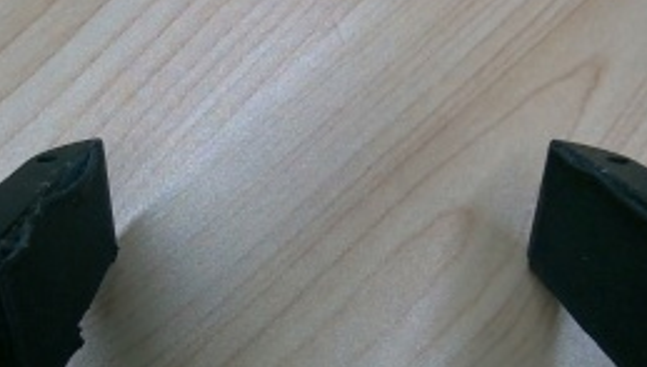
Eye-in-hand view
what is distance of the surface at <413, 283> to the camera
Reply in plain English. 0.11m from the camera.
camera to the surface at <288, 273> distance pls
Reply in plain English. The depth is 0.10m.
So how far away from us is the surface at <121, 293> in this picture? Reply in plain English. Its depth is about 0.10m.
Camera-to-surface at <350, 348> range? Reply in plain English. Looks like 0.10m.
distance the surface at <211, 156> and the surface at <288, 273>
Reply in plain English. Estimated: 0.03m.
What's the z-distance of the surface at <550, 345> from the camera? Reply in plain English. Depth: 0.10m.
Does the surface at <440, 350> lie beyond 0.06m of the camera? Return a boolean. true
